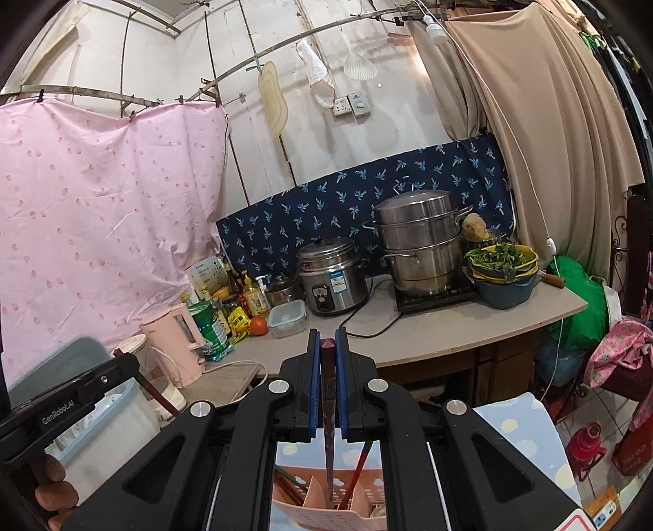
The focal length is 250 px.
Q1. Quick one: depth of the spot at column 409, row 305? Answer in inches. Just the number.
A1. 31.3

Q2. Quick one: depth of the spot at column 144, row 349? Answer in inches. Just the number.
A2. 22.0

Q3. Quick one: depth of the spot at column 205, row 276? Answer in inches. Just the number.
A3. 44.6

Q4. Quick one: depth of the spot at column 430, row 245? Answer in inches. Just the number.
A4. 28.5

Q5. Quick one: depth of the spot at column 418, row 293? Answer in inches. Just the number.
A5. 31.7

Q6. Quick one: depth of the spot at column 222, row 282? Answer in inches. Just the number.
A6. 48.4

